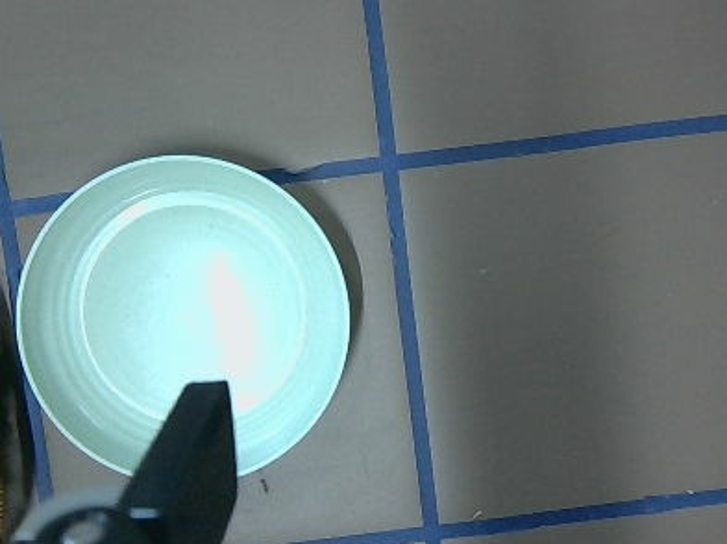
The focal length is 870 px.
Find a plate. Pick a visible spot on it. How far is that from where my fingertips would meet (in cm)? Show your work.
Where the fingertips would meet: at (491, 398), depth ≈ 15.9 cm
Plate: at (178, 271), depth ≈ 52.4 cm
Ahead = object depth - fingertip depth = 52.4 - 15.9 = 36.5 cm
Right of the fingertips ≈ -16.3 cm
Down from the fingertips ≈ 1.1 cm
Total distance = √(ahead² + right² + down²) = √(36.5² + (-16.3)² + 1.1²) = 40.0 cm
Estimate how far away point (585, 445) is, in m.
0.55
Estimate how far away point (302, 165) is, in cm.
52.7
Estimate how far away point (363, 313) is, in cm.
53.5
